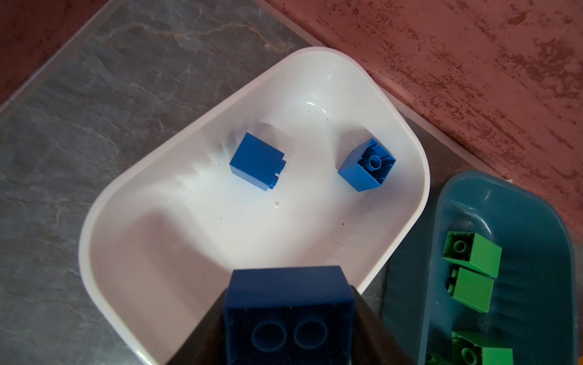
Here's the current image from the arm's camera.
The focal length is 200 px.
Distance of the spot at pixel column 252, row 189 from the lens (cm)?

20.6 centimetres

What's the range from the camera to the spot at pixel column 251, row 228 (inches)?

7.9 inches

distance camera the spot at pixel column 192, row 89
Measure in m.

0.212 metres

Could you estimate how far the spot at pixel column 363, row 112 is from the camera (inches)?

7.7 inches

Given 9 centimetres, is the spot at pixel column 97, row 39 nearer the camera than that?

no

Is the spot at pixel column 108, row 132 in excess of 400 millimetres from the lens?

no

